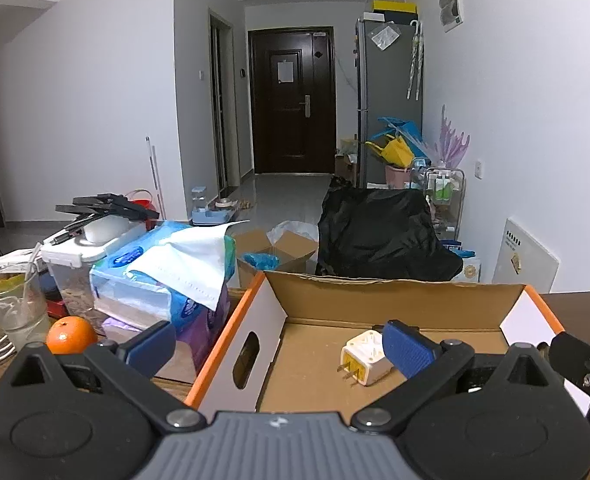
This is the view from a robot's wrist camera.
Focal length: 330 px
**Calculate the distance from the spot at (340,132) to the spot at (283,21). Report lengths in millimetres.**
Looks like 1758 millimetres.

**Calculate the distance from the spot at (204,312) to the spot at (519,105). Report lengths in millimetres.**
Looks like 1388 millimetres.

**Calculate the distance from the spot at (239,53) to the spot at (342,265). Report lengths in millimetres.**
Looks like 3588 millimetres.

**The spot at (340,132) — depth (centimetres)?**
Maybe 426 centimetres.

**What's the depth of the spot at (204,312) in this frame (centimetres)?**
Close to 30 centimetres.

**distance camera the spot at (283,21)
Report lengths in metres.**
Roughly 3.68 metres.

